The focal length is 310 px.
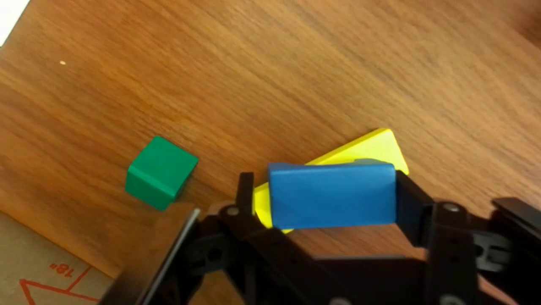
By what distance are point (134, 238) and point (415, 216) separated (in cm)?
16.4

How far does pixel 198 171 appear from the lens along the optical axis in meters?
0.194

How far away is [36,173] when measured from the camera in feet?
0.629

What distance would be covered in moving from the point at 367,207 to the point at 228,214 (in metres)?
0.075

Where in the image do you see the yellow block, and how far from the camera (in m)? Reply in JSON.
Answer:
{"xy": [372, 148], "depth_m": 0.179}

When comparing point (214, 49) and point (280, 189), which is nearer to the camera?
point (280, 189)

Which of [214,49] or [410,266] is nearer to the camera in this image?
[410,266]

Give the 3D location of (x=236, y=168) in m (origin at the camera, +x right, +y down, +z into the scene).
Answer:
(-0.022, 0.009, 0.195)

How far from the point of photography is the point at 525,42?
0.629 ft

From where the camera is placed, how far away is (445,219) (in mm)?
115

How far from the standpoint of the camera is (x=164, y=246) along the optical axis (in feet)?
0.318

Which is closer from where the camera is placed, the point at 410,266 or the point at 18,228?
the point at 410,266

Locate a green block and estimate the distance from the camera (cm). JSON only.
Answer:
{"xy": [162, 170], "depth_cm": 17.5}

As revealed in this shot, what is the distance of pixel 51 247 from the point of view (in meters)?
0.192

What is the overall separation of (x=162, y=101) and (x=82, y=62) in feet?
0.172

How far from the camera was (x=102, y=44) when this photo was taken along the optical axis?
0.185m

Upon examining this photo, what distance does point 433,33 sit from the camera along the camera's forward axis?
19.0cm

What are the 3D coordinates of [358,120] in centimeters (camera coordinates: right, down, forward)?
(5.4, -2.1, 19.4)

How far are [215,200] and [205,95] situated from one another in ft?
0.215
